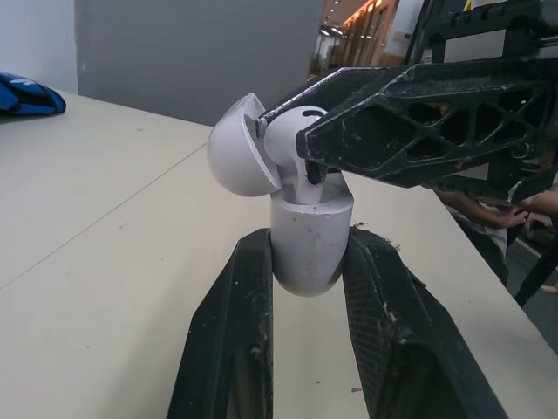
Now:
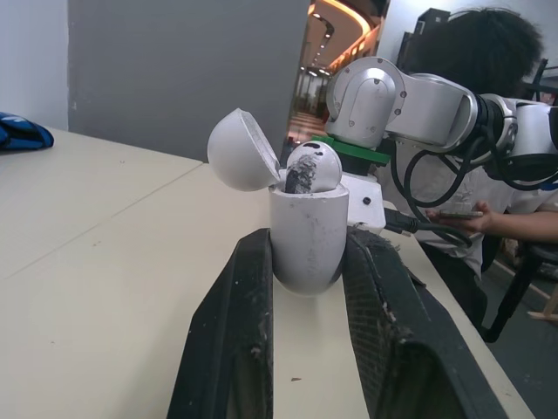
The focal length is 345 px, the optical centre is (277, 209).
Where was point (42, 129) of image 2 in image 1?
[53, 93]
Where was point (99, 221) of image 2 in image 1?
[117, 194]
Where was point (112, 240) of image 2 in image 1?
[130, 215]
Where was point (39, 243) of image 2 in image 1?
[58, 218]
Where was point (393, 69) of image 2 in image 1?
moved
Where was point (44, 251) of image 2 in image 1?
[63, 227]
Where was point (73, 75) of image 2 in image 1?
[81, 34]
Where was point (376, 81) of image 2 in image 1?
moved
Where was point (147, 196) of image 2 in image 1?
[164, 167]
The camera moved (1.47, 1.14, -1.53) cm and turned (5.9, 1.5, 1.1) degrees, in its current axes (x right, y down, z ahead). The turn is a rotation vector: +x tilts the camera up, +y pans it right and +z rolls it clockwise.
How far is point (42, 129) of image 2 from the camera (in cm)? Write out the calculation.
In image 1: (53, 93)
Lens distortion: small
With the camera's turn undone = (53, 93) rotated by (-5.9, -1.5, -1.1) degrees = (45, 134)
Shift in y = 134 - 129 = 5 px, too small to triangulate
Depth ≈ 57.8 cm
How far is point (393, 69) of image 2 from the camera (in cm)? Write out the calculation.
In image 1: it moved, so can't triangulate
Depth ≈ 26.5 cm
